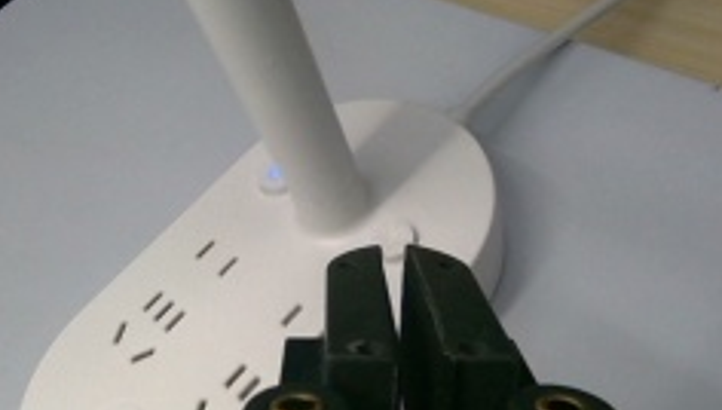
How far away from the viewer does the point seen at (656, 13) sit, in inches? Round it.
12 in

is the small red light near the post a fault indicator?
The small light near the post is blue, not red, and I can't tell from the photo what it indicates.

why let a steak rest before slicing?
So it keeps more of its juices

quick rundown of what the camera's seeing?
A white rounded base with socket slots and an upright post sits on a pale grey-blue surface, with a cable running off the back. Dark gripper jaws come in from the bottom edge, close to a round button on the base. A bit of wood-look surface shows in the top right corner.

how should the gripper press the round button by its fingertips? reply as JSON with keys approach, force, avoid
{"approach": "keep jaws closed and push straight down on the button with the tips", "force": "light, stop as soon as it clicks or gives", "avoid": ["hitting the upright post", "poking the socket slots"]}

